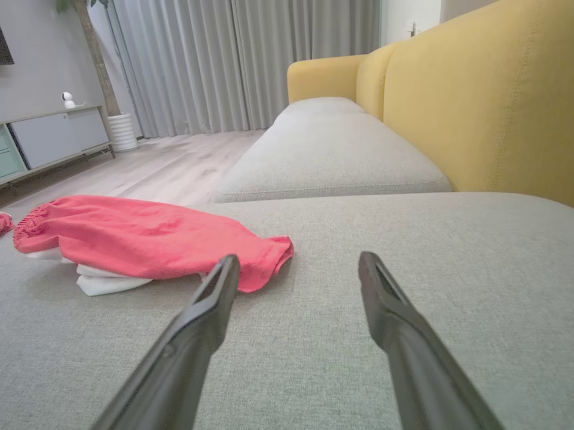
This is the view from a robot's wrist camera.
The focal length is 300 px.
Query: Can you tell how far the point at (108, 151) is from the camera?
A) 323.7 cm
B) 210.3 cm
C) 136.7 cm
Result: A)
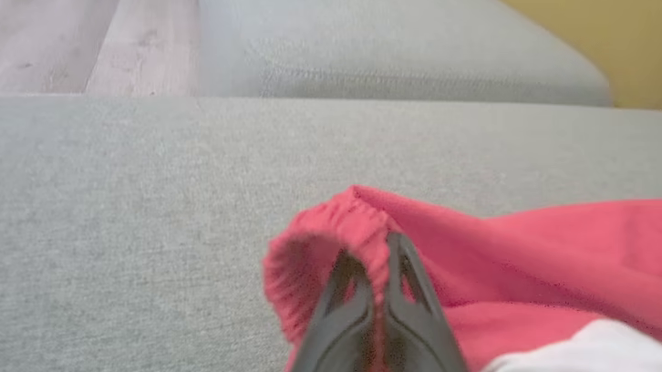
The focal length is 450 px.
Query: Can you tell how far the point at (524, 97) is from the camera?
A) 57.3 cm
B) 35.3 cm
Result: A)
